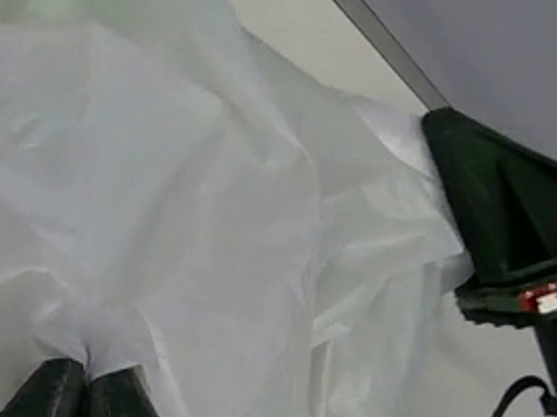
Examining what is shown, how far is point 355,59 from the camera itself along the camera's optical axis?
0.605 metres

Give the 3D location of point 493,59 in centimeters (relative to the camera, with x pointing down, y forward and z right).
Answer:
(-11.2, 67.5, 16.0)

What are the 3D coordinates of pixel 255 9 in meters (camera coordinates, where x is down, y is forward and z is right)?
(-0.122, 0.521, -0.016)

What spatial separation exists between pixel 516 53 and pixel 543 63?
0.022 m

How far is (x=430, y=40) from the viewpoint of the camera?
0.672 meters

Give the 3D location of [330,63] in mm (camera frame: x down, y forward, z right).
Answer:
(-97, 579, 33)

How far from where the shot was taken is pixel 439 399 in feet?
2.073

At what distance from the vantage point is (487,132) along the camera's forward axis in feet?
1.236

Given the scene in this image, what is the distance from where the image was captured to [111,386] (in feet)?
0.382

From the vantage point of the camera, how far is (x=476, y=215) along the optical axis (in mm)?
366

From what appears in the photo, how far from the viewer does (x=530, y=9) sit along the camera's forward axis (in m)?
0.624

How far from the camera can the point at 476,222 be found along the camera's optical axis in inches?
14.43

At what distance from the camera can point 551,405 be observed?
39.0 centimetres
